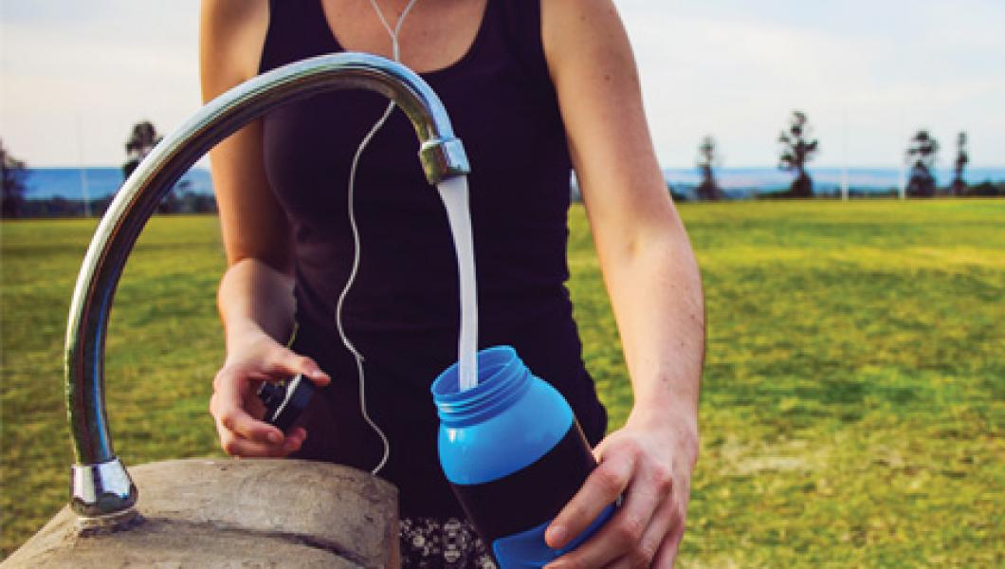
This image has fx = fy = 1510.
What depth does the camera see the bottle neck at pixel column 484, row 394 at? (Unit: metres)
Approx. 0.810 metres.
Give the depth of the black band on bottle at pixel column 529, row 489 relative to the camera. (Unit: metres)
Approx. 0.811 metres.
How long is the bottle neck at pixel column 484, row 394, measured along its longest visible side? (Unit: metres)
Approx. 0.054 metres.
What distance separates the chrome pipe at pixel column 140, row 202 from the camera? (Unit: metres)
Approx. 0.847 metres.
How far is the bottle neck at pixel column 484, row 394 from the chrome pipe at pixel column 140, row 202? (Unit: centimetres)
Approx. 22.2 centimetres.
